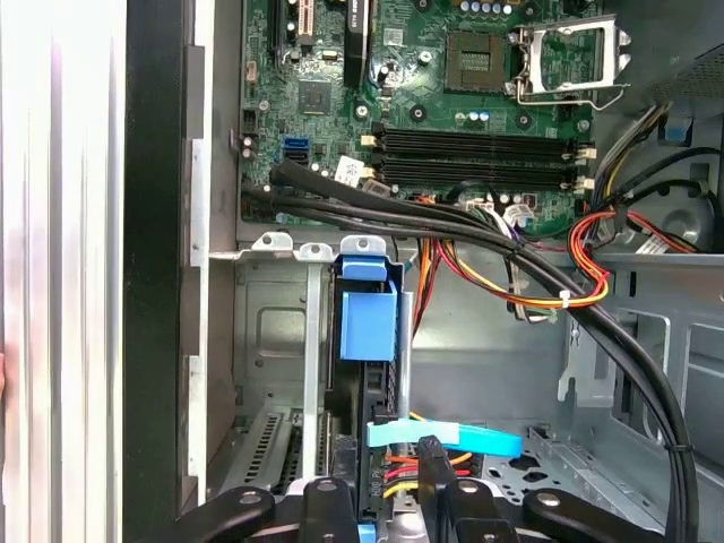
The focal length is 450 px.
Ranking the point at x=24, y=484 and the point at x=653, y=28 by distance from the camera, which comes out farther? The point at x=24, y=484
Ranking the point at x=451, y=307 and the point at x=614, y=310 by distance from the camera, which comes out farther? The point at x=451, y=307
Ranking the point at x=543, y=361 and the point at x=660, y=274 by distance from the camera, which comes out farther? The point at x=543, y=361
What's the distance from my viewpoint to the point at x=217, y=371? 27 cm
